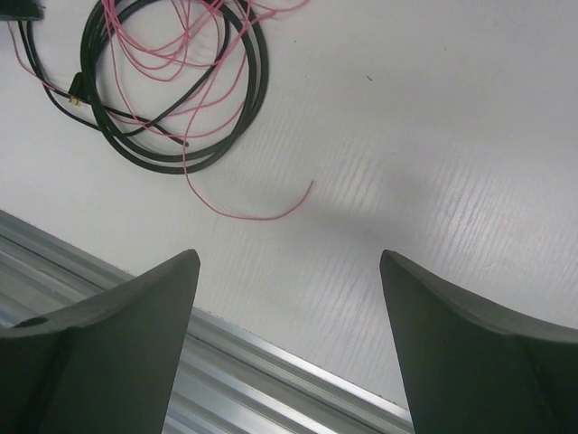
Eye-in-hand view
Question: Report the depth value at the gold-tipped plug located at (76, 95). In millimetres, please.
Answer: 284

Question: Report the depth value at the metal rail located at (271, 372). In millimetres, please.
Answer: 274

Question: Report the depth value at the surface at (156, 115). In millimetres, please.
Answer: 277

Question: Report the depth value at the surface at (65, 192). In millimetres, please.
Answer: 311

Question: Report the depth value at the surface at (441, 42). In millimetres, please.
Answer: 219

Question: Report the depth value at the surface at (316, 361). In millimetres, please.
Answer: 261

